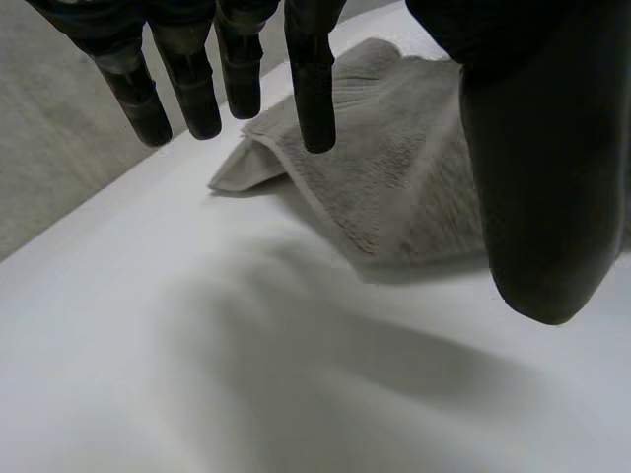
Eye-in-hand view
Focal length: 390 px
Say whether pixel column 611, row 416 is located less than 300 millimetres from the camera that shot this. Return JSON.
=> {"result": true}
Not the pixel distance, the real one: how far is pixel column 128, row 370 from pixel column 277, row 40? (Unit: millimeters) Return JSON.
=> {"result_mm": 721}
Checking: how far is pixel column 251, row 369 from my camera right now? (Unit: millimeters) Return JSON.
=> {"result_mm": 179}
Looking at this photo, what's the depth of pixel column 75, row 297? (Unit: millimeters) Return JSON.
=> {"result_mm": 309}
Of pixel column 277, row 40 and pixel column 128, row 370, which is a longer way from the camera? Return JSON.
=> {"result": "pixel column 277, row 40"}
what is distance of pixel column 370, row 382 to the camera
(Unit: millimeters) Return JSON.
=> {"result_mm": 155}
